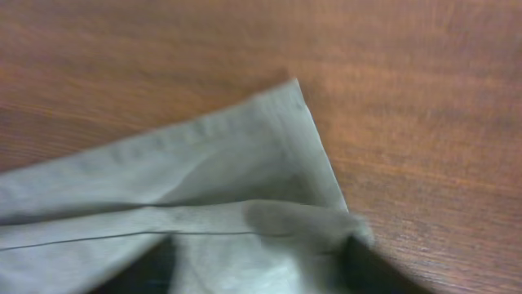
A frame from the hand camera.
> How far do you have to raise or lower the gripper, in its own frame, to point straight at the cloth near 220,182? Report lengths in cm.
Shift 2.3 centimeters down.
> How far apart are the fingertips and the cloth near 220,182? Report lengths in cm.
I estimate 8.4 centimeters.
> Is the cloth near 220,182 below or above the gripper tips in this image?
In the image, the cloth near 220,182 is above the gripper tips.
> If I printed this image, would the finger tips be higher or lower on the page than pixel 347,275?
In the image, the finger tips appear higher than pixel 347,275.
